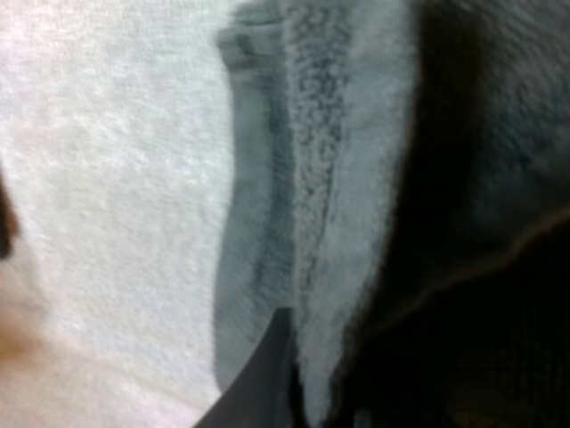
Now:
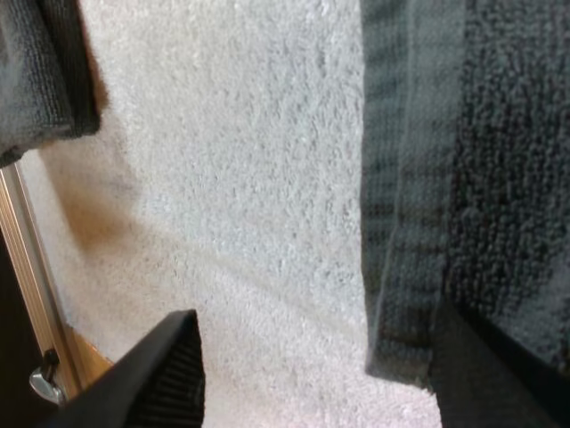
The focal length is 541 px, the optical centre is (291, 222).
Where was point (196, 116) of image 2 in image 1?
[103, 248]
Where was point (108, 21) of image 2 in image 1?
[22, 167]
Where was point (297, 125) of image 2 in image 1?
[189, 258]
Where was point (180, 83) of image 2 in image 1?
[89, 221]
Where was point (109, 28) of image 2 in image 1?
[24, 173]
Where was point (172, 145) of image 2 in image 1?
[81, 271]
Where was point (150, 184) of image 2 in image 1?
[61, 305]
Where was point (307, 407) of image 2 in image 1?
out of view
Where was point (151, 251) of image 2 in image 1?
[61, 367]
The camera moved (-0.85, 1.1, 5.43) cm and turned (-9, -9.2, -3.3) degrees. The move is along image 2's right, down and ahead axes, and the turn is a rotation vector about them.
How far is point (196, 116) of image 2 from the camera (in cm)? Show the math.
Match in image 1: (103, 248)
Lens distortion: small
With the camera's turn undone = (103, 248) rotated by (9, 9.2, 3.3) degrees = (197, 155)
Parallax in y = 155 - 116 = 39 px
Pixels from centre = 155 - 222 = -67 px
Depth = (focal length * move down - pixels from centre * move ahead) / parallax = (541 * 1.1 - (-67) * 5.43) / 39 = (595.1 - (-363.81)) / 39 = 958.91 / 39 = 24.6 cm
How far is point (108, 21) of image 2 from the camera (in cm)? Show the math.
Match in image 1: (22, 167)
Lens distortion: small
With the camera's turn undone = (22, 167) rotated by (9, 9.2, 3.3) degrees = (123, 73)
Parallax in y = 73 - 21 = 52 px
Pixels from centre = 73 - 222 = -149 px
Depth = (focal length * move down - pixels from centre * move ahead) / parallax = (541 * 1.1 - (-149) * 5.43) / 52 = (595.1 - (-809.07)) / 52 = 1404.17 / 52 = 27.0 cm
